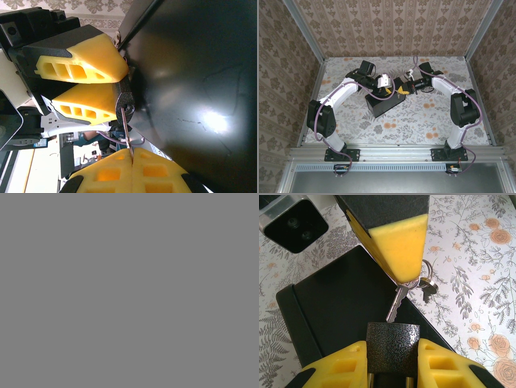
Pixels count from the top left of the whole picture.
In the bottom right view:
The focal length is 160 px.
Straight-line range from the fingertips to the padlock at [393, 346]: 9 mm.
